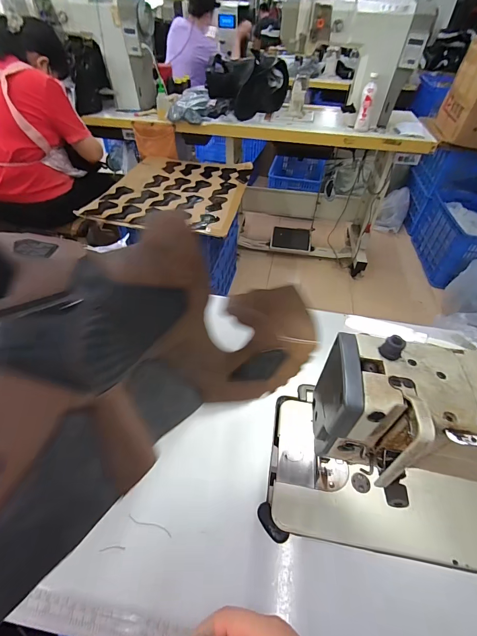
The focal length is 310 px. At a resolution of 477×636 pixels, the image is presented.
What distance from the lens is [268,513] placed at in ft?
1.248

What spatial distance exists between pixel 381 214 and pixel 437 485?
2.171 meters

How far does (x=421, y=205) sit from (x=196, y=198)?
1706mm

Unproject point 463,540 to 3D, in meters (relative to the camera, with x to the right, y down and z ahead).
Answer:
(0.275, 0.272, 0.373)

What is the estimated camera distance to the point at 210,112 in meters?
1.469

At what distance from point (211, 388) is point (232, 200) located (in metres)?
1.023

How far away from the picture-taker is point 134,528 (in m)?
0.358

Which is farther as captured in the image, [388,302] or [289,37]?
[388,302]

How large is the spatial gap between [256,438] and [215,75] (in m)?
1.594

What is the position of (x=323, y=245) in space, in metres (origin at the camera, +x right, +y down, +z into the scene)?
(0.540, -0.466, 1.949)

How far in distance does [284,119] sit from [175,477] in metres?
1.647

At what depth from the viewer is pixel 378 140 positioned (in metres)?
1.355

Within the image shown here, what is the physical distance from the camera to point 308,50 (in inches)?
49.86

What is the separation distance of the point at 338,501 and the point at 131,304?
353mm

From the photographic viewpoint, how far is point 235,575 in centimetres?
33.4

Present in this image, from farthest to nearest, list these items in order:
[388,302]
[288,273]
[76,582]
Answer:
[288,273] > [388,302] > [76,582]

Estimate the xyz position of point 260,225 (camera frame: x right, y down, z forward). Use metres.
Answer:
(0.160, -0.666, 2.196)

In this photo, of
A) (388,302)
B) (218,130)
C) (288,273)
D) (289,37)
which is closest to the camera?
(289,37)

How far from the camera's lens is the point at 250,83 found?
1398 millimetres

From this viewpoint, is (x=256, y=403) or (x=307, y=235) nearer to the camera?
(x=256, y=403)

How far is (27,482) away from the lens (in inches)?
7.53

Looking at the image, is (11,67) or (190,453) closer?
(190,453)

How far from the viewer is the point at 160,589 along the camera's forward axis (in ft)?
1.071
